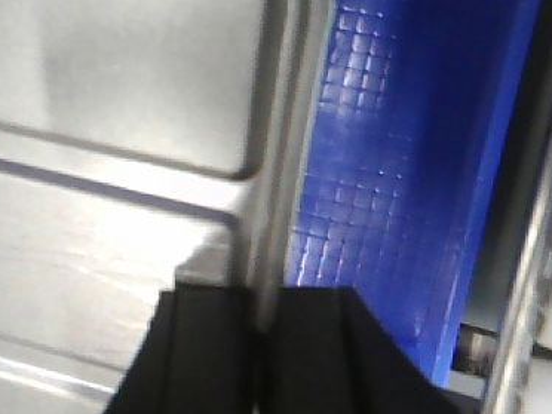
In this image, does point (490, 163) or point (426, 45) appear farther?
point (426, 45)

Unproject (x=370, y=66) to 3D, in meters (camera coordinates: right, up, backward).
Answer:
(0.096, 0.144, -0.740)

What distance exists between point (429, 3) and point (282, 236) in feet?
2.057

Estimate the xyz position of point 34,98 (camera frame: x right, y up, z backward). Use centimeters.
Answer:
(-4.3, 1.9, -12.8)

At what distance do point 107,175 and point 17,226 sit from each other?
21mm

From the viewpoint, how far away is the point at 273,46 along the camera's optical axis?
11.8 centimetres

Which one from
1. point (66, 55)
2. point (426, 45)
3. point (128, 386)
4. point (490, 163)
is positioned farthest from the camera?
point (426, 45)

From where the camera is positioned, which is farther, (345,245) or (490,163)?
(345,245)

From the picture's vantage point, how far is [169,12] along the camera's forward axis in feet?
0.390

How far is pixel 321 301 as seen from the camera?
11.0cm

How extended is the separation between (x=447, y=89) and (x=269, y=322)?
650mm

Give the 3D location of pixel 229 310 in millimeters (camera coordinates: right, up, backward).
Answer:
(-7, -15, -108)

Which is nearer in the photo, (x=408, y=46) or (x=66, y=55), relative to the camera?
(x=66, y=55)

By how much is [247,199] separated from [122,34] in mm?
35

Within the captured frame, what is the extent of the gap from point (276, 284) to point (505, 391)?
8.39 inches

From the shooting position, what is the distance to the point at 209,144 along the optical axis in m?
0.124

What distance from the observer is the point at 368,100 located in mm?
751

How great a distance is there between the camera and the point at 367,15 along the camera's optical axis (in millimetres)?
713

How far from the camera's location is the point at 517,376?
0.983 ft

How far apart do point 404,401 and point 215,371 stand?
0.077ft

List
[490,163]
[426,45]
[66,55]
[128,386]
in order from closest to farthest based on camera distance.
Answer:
[128,386] < [66,55] < [490,163] < [426,45]

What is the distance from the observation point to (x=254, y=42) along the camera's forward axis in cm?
11.8

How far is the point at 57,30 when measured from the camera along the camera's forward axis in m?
0.124
